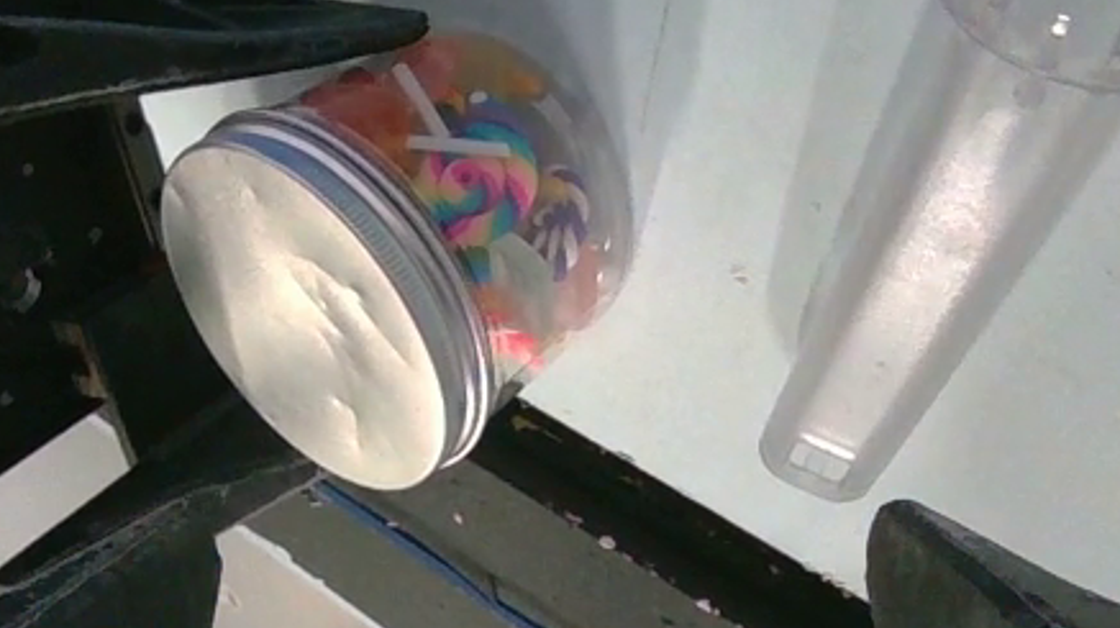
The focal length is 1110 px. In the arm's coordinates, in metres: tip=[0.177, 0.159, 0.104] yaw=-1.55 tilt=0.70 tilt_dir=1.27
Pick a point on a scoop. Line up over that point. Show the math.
Scoop: pixel (985, 129)
Spot straight below the gripper: (863, 222)
Offset right in the picture ≈ 0.018 m
Offset up in the picture ≈ 0.024 m
Picture right, in the arm's axes = (cos(yaw), sin(yaw)) = (cos(-1.55), sin(-1.55)) = (0.021, -1.000)
Picture up, in the arm's axes = (-sin(yaw), cos(yaw)) = (1.000, 0.021)
Move = offset right × picture right + offset up × picture up = 0.018 × (0.021, -1.000) + 0.024 × (1.000, 0.021) = (0.024, -0.017) m
Target = tip + move = (0.177, 0.159) + (0.024, -0.017) = (0.201, 0.142) m
Length of the move = √(0.024² + (-0.017)²) = 0.029 m
Lined up before moving (within 0.02 m)? 0.029 ≥ 0.02, so no
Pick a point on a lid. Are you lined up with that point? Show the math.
Lid: pixel (313, 319)
Spot straight below the gripper: (863, 222)
Offset right in the picture ≈ -0.081 m
Offset up in the picture ≈ -0.020 m
Picture right, in the arm's axes = (cos(yaw), sin(yaw)) = (cos(-1.55), sin(-1.55)) = (0.021, -1.000)
Picture up, in the arm's axes = (-sin(yaw), cos(yaw)) = (1.000, 0.021)
Move = offset right × picture right + offset up × picture up = -0.081 × (0.021, -1.000) + (-0.020) × (1.000, 0.021) = (-0.022, 0.081) m
Target = tip + move = (0.177, 0.159) + (-0.022, 0.081) = (0.155, 0.240) m
Length of the move = √((-0.022)² + 0.081²) = 0.084 m
Lined up (within 0.02 m)? 0.084 ≥ 0.02, so no
